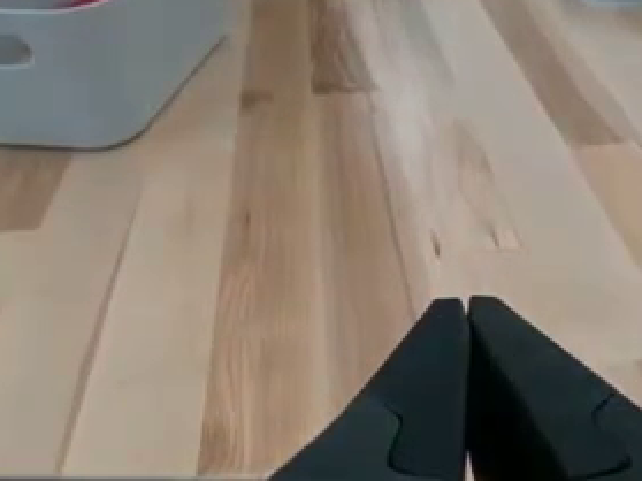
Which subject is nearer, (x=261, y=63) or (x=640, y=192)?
(x=640, y=192)

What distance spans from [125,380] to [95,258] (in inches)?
3.08

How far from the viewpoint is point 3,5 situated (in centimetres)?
49.8

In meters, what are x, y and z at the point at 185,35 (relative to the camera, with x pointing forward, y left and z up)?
(0.461, 0.082, 0.126)

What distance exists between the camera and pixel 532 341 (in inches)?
3.41

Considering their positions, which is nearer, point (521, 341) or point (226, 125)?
point (521, 341)

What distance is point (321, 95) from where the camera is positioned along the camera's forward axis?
44.9 cm

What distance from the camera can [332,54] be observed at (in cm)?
49.8

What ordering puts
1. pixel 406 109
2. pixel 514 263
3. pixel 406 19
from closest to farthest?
1. pixel 514 263
2. pixel 406 109
3. pixel 406 19

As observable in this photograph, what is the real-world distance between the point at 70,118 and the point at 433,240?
206 mm

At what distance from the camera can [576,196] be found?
1.134ft

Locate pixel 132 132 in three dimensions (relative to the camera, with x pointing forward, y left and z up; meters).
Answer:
(0.418, 0.102, 0.060)

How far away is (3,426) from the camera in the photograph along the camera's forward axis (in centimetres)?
26.9

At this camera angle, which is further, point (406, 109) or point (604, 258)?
point (406, 109)

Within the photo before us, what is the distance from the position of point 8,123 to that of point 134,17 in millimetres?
91

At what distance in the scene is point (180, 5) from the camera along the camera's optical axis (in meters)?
0.447

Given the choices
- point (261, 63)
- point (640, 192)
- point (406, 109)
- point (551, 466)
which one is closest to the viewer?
point (551, 466)

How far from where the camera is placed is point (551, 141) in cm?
38.7

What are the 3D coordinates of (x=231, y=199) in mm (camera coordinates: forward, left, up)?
(369, 43, 21)

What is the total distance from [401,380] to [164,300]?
0.248 meters

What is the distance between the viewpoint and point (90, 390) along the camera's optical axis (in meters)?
0.279

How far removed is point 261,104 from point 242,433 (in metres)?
0.240

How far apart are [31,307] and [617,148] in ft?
0.949
